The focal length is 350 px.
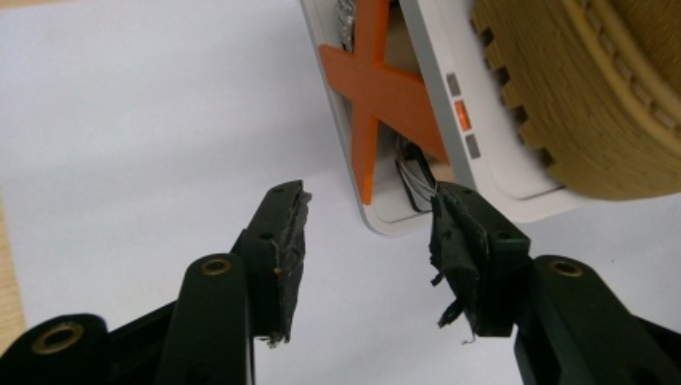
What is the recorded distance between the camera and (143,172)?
277mm

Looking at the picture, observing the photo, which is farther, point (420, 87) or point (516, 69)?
point (420, 87)

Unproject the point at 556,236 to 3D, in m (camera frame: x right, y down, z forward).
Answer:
(0.211, 0.043, 0.339)

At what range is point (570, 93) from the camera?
0.12 meters

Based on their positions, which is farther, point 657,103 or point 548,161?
point 548,161

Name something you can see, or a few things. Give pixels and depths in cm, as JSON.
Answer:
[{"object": "orange cross brace", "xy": [378, 97], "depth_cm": 20.7}, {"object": "boot", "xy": [577, 89], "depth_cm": 11.9}]

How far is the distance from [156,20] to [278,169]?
0.549ft

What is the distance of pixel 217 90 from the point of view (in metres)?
0.30

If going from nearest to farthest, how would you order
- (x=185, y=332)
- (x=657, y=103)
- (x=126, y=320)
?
(x=185, y=332) < (x=657, y=103) < (x=126, y=320)

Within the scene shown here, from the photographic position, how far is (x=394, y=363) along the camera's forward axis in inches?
11.44

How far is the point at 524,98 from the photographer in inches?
5.38

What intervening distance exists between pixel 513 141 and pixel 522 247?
3.30 inches

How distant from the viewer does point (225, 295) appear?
6.3 cm

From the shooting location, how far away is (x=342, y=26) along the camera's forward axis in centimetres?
28.9

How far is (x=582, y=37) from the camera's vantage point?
0.11 meters

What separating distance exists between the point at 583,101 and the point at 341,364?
251 millimetres

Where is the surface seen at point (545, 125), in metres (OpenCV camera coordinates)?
(0.079, -0.026, 0.133)
